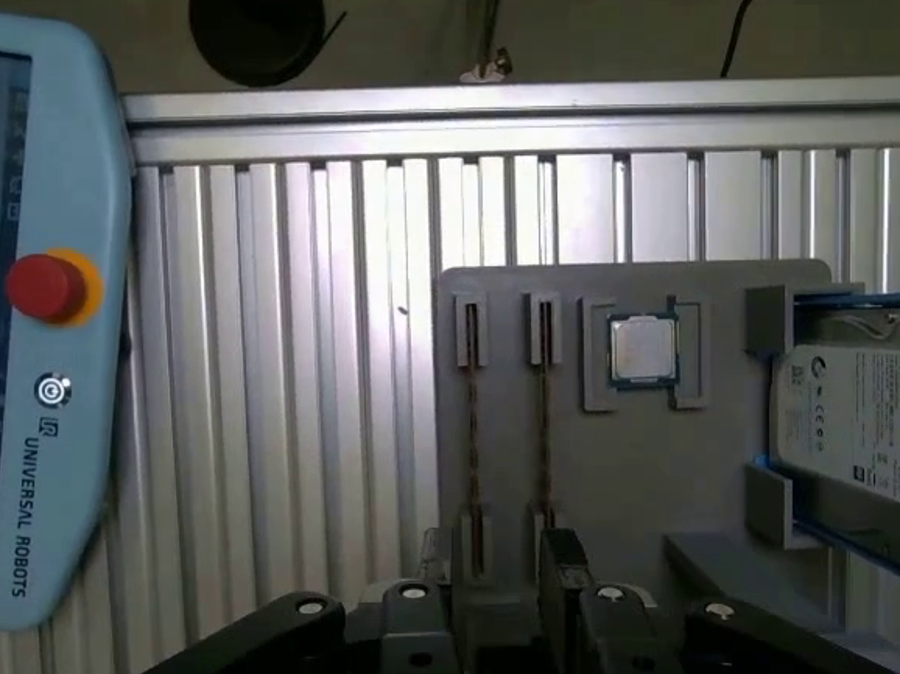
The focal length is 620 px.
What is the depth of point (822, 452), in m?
0.276
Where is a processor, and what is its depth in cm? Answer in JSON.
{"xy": [640, 352], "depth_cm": 30.9}
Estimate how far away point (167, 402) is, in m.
0.325
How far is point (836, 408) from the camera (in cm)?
26.6
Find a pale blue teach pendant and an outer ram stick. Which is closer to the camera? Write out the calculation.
Pale blue teach pendant: at (41, 371), depth: about 29.0 cm
Outer ram stick: at (472, 438), depth: about 32.0 cm
Compare the depths: 29.0 < 32.0
Answer: pale blue teach pendant
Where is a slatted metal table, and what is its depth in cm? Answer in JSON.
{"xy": [291, 371], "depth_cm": 32.6}
